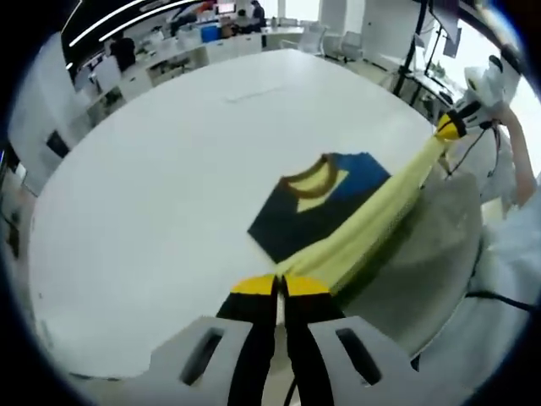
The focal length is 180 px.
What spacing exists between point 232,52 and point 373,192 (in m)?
2.469

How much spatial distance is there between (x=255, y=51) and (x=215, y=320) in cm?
277.0

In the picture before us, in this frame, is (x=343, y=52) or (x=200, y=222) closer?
(x=200, y=222)

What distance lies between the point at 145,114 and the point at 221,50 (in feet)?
6.163

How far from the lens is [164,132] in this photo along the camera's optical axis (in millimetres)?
452

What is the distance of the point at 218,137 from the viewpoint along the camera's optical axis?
1.392ft

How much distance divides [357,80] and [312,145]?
625 millimetres

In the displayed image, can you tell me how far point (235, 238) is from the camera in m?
0.292

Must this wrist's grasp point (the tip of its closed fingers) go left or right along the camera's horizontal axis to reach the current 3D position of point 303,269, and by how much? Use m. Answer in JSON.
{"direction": "right", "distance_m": 0.021}

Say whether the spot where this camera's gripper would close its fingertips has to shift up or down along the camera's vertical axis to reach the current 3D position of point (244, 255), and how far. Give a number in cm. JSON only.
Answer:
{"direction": "down", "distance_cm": 4.1}

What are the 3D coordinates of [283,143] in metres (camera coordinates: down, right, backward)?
(-0.131, 0.014, -0.411)

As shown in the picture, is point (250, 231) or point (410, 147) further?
point (410, 147)

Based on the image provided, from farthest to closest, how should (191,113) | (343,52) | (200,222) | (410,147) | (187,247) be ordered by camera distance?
(343,52) > (191,113) > (410,147) > (200,222) > (187,247)

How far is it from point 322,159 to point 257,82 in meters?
0.476

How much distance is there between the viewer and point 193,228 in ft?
0.979

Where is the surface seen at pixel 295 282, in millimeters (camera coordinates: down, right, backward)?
(50, 11, -98)

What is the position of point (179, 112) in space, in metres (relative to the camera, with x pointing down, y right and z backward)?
(-0.305, -0.345, -0.510)

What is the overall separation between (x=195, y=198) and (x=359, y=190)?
330 millimetres

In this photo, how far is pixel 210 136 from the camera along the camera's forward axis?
1.405 ft

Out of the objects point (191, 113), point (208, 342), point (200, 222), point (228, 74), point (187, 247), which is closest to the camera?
point (208, 342)

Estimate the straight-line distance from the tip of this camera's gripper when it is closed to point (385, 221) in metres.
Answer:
0.124

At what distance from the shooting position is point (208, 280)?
9.97 inches

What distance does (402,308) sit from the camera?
0.218 m

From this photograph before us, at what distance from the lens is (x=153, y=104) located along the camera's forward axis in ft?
1.884

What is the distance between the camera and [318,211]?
0.314 metres

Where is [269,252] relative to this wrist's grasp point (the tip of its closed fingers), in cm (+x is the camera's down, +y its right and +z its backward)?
(3.5, -1.1, -15.3)

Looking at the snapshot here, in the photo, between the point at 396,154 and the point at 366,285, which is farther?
the point at 396,154
